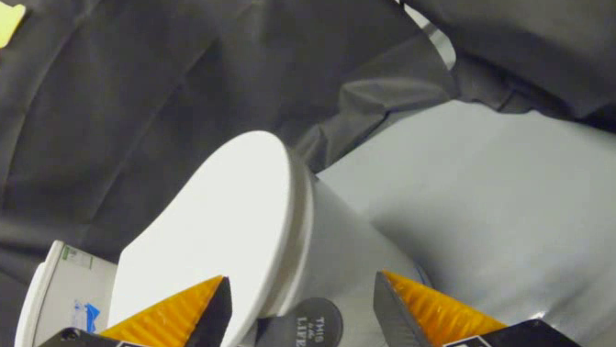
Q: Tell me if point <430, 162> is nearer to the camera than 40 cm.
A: Nope
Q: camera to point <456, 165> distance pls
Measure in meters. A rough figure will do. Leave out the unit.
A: 0.66
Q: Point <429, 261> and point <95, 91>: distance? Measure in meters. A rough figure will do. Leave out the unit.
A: 1.03
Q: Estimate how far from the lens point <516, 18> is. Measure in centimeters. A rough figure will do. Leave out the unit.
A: 33
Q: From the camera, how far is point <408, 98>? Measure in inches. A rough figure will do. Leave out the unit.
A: 36
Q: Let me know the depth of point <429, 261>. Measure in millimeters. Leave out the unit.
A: 542
